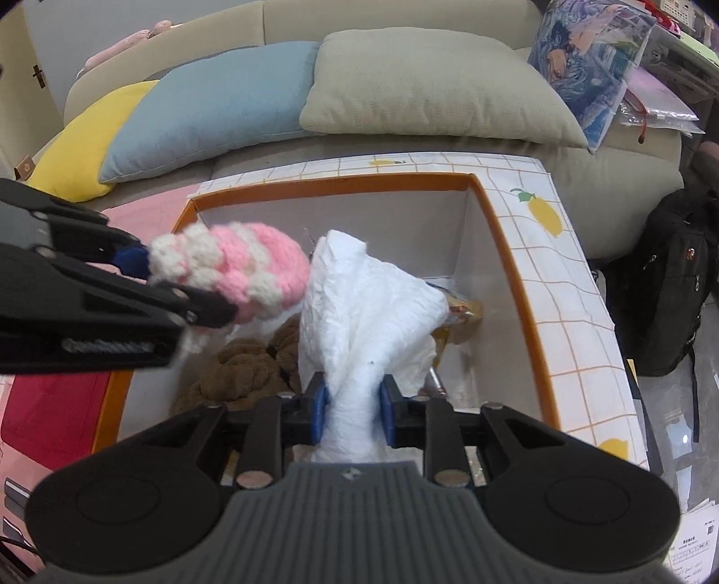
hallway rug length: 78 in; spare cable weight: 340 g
Prompt: I need to know: is the spot at pixel (x=360, y=94) nearer the camera than the crumpled white cloth at (x=363, y=315) is? True or false?
Response: False.

Prompt: Work out how far the point at (x=462, y=310) is from the camera's viewpoint. In inches, please.
Response: 8.9 inches.

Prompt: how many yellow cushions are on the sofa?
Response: just one

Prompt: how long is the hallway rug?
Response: the hallway rug is 78 in long.

Prompt: Does the brown plush at (x=242, y=373) or the spot at pixel (x=179, y=145) sit farther from the camera?
Response: The spot at pixel (x=179, y=145).

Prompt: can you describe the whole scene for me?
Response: an open white box with an orange-brown rim sits on a table covered with a lemon-print cloth, and two black grippers are holding soft things over it. behind the table there's a pale sofa with cushions along it. a black backpack sits on the floor to the right.

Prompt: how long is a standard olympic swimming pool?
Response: an olympic swimming pool is 50 metres long.

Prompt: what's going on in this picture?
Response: a black gripper is holding a crumpled white tissue-like thing over an open box, while another gripper on the left holds a pink and white knitted item.

